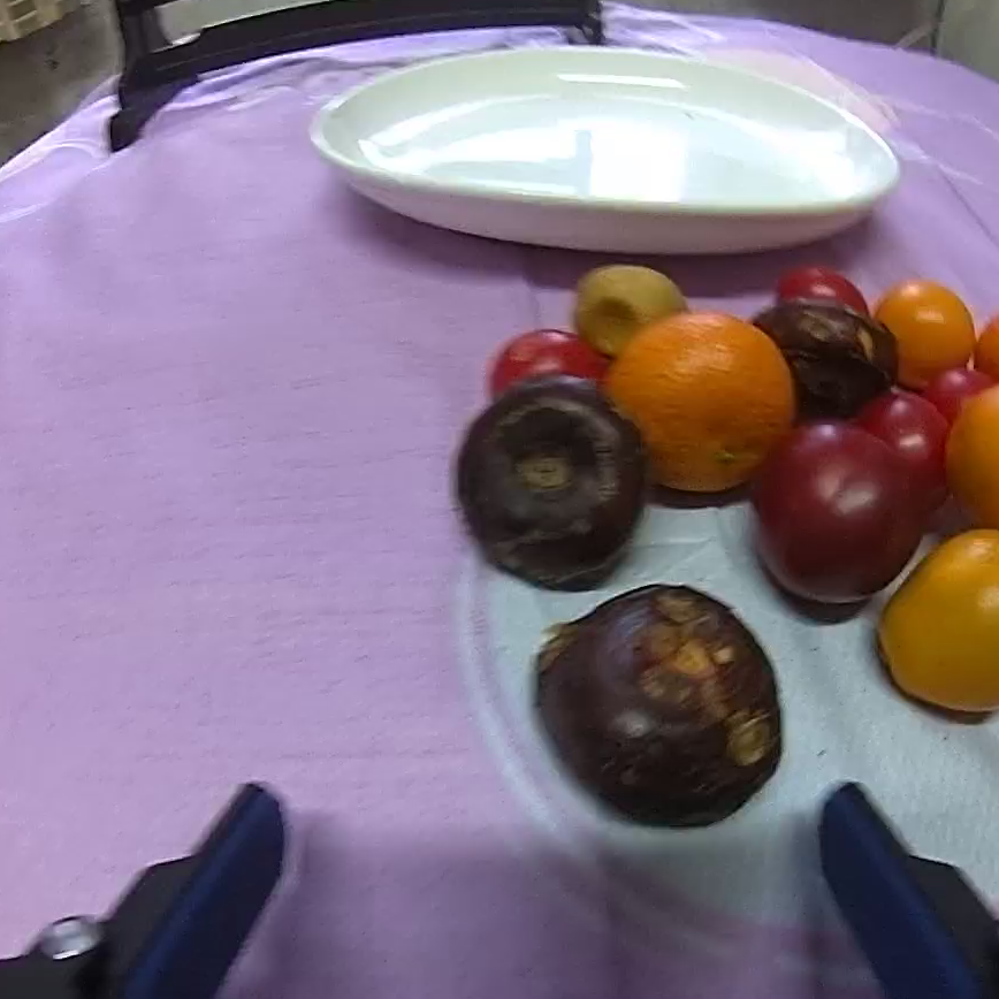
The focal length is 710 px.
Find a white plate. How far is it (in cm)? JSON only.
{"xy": [574, 149], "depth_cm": 28.1}
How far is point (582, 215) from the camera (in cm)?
18.8
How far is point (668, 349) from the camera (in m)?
0.144
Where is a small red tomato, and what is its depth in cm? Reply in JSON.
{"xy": [811, 283], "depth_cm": 19.1}
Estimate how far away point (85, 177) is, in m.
0.306
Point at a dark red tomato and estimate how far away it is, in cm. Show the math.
Pixel: (549, 351)
Edges: (491, 367), (597, 351)
Span in pixels = √((597 - 491)² + (367 - 351)²) = 107 px
True span ≈ 2.6 cm
Depth = focal length × true span / span in pixels = 710 × 2.6 / 107 = 17.3 cm
